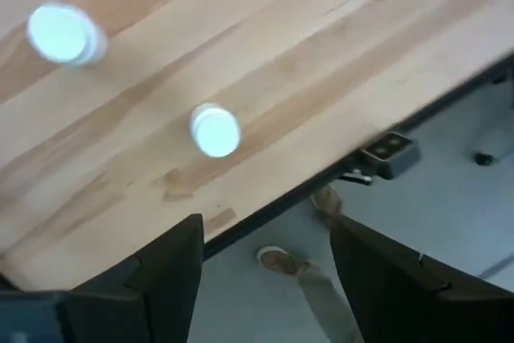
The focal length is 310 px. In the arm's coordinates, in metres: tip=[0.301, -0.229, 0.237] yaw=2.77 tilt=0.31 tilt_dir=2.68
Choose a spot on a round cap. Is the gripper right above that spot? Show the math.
Round cap: at (215, 128)
Where the gripper would land: (191, 126)
Offset right in the image ≈ 0.017 m
Offset up in the image ≈ 0.000 m
Image right, in the arm's axes = (cos(yaw), sin(yaw)) = (cos(2.77), sin(2.77)) = (-0.932, 0.363)
Image up, in the arm's axes = (-sin(yaw), cos(yaw)) = (-0.363, -0.932)
Move = offset right * image right + offset up * image up = 0.017 * (-0.932, 0.363) + 0.000 * (-0.363, -0.932) = (-0.016, 0.006) m
Goal = tip + move = (0.301, -0.229) + (-0.016, 0.006) = (0.285, -0.223) m
Length of the move = sqrt((-0.016)^2 + 0.006^2) = 0.017 m
Lined up (within 0.02 m)? 0.017 < 0.02, so yes
